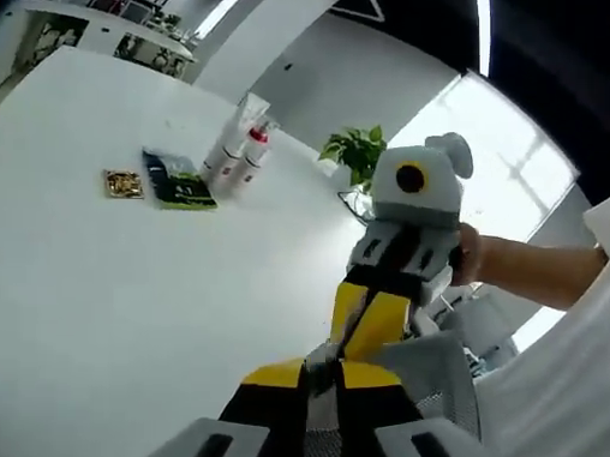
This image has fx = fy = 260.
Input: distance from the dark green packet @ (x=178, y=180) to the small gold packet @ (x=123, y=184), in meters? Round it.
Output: 0.1 metres
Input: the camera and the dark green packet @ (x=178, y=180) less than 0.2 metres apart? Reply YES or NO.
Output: NO
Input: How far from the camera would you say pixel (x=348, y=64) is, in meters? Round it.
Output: 2.8 metres
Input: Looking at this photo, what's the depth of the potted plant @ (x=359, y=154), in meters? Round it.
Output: 1.1 metres
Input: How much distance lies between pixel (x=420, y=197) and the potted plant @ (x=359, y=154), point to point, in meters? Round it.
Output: 1.0 metres
